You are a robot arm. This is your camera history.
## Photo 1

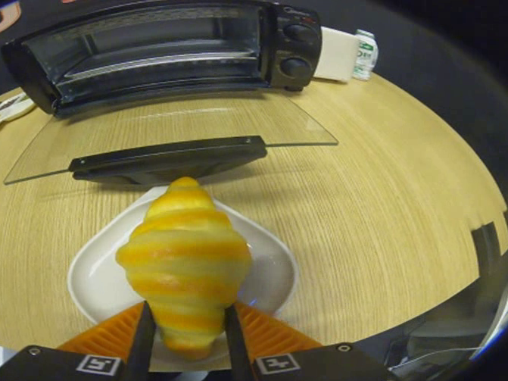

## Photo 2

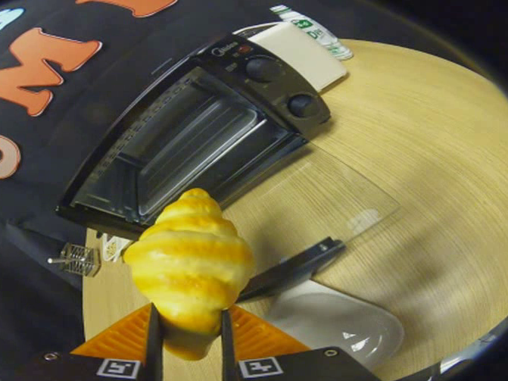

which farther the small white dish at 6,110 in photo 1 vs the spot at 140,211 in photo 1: small white dish at 6,110 in photo 1
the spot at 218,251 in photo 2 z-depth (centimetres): 12
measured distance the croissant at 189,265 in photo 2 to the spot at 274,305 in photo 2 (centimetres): 14
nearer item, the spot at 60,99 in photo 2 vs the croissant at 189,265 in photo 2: croissant at 189,265 in photo 2
